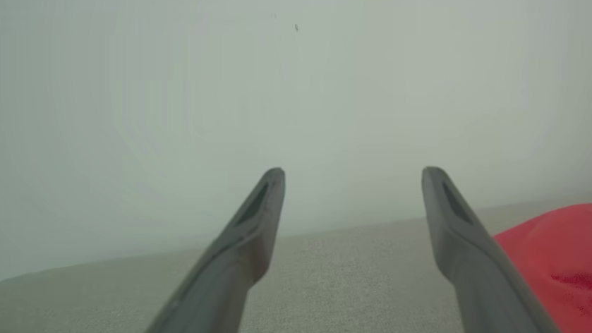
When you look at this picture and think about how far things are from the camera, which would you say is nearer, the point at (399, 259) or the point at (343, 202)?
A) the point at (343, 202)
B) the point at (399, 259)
B) the point at (399, 259)

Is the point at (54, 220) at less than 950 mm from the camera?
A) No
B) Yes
B) Yes

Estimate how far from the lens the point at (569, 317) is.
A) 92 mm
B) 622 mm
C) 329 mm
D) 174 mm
D) 174 mm

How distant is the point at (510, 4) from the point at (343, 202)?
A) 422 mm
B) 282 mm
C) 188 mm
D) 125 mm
A) 422 mm

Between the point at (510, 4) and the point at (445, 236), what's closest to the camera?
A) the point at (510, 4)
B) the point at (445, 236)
B) the point at (445, 236)

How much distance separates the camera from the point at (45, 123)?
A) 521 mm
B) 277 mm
A) 521 mm

